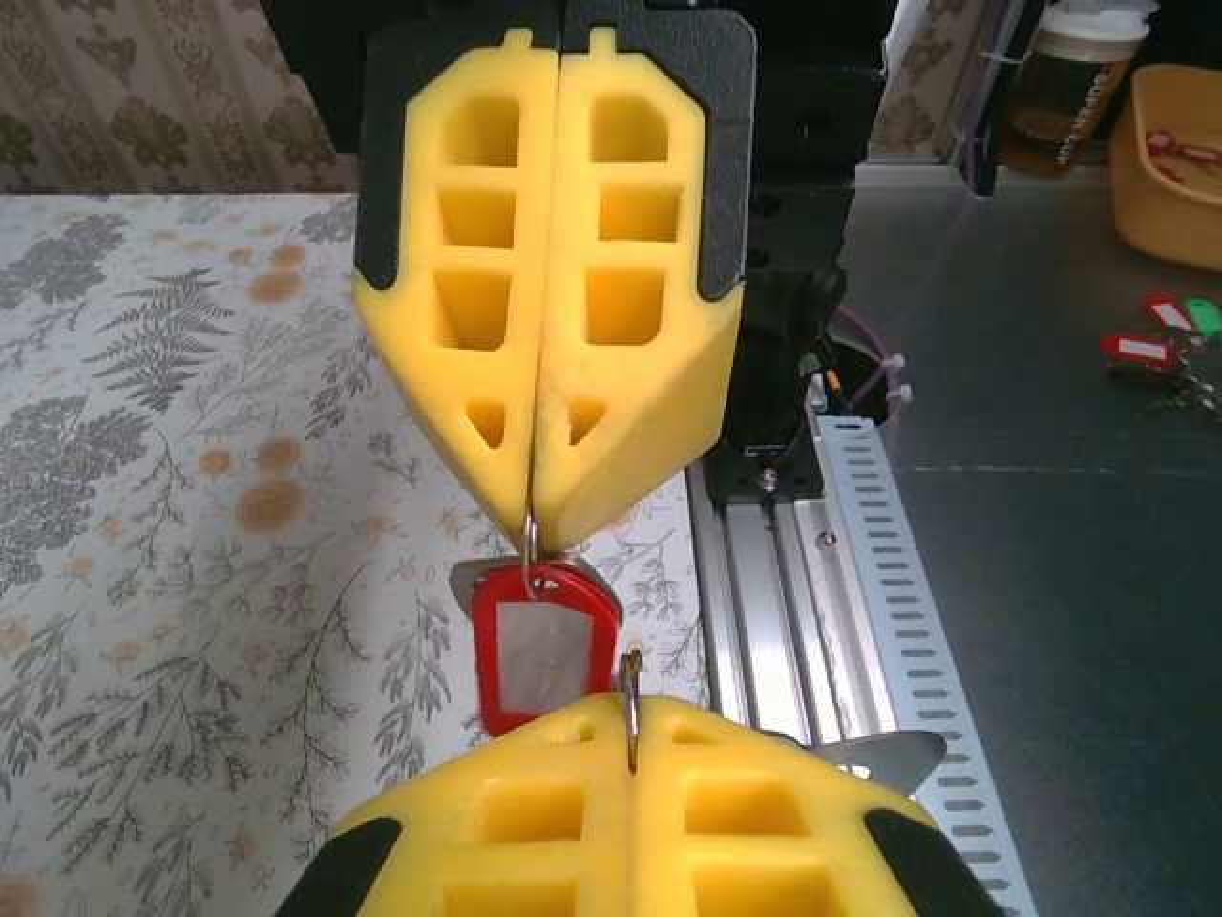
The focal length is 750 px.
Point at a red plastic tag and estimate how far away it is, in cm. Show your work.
Location: (503, 606)
Endpoints: (477, 652), (616, 641)
Apparent size = sqrt((616 - 477)^2 + (652 - 641)^2) = 139 px
Real size ≈ 2.0 cm
Distance from the camera = focal length * real size / apparent size = 750 * 2.0 / 139 = 10.8 cm
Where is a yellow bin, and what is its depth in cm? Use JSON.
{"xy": [1169, 218], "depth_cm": 58.5}
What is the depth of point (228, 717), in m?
0.369
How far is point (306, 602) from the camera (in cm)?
41.0
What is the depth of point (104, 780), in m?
0.349
